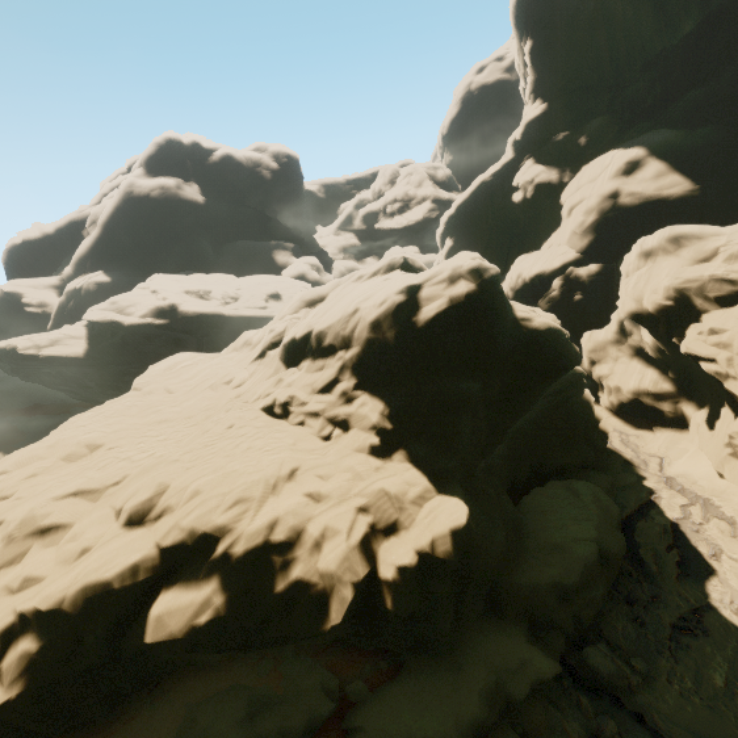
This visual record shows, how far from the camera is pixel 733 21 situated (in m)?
33.4

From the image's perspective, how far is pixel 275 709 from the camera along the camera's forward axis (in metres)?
9.66

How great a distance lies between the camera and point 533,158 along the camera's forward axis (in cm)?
4083

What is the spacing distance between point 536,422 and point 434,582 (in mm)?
11904

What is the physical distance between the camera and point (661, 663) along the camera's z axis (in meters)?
11.0

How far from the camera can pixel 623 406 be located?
27302mm

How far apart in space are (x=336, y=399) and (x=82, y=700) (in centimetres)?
1010

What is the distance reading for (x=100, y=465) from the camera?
14.0 m

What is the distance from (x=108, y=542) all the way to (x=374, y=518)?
7148 millimetres

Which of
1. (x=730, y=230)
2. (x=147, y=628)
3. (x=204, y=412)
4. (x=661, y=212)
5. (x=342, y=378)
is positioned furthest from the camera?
(x=661, y=212)

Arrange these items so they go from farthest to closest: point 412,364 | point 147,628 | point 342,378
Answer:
point 342,378, point 412,364, point 147,628

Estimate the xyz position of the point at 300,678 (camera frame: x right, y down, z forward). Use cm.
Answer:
(-174, 778, 1018)

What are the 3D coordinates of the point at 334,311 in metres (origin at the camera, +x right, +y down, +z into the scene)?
(-1.33, -2.15, 16.07)

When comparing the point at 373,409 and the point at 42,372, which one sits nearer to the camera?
the point at 373,409

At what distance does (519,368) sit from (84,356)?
44029mm

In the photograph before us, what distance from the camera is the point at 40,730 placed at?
31.0 ft

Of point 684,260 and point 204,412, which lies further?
point 684,260

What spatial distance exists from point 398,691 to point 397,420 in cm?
690

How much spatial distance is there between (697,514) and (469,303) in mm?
13505

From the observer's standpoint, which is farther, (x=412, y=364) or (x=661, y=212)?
(x=661, y=212)

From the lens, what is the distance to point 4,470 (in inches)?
585

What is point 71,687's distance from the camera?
9.71 m

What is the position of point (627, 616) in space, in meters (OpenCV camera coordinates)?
(7.88, 7.57, 12.59)
